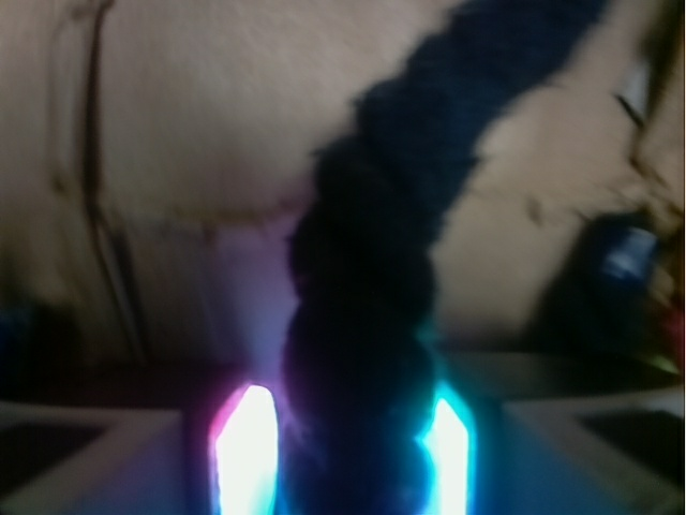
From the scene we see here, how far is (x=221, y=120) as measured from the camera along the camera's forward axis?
66mm

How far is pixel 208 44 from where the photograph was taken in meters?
0.061

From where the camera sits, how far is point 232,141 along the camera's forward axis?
0.067 metres

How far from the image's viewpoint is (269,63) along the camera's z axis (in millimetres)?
64

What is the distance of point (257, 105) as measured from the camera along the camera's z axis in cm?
6.6

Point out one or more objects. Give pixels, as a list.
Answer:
- blue rope (364, 322)

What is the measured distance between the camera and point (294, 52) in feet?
0.210

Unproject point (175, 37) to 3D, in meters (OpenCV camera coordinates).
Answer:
(-0.027, -0.040, 0.060)

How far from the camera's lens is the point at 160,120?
6.4cm

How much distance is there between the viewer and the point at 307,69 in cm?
6.5
